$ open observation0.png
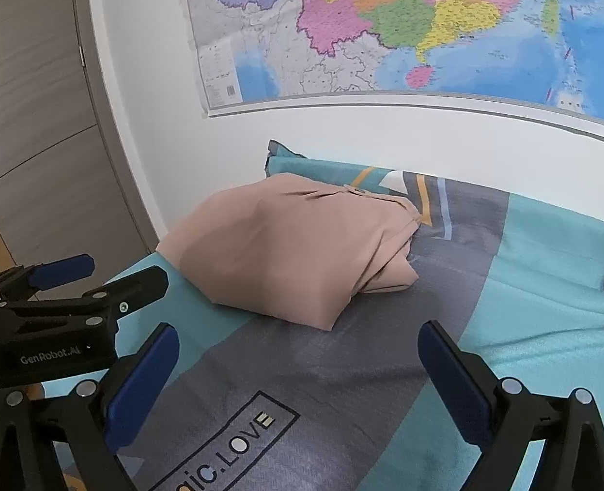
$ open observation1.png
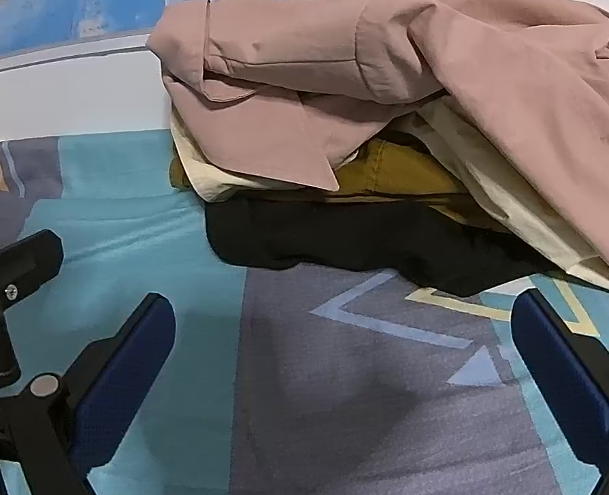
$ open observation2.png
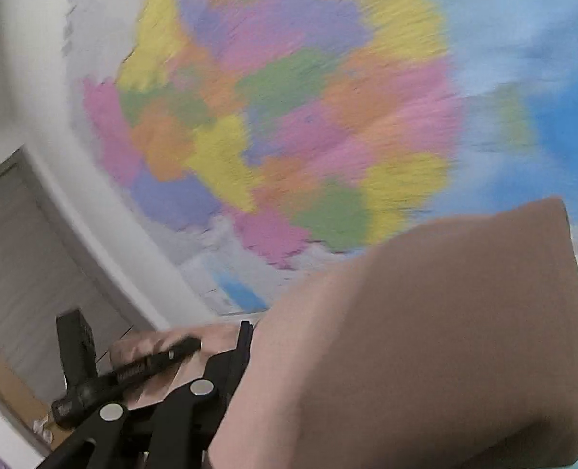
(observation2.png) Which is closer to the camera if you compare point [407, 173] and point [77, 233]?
point [407, 173]
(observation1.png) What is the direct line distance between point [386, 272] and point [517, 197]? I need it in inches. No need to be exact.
4
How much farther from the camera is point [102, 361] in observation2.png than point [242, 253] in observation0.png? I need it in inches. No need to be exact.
31
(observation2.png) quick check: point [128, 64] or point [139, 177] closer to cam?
point [128, 64]
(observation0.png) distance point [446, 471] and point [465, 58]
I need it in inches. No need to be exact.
15
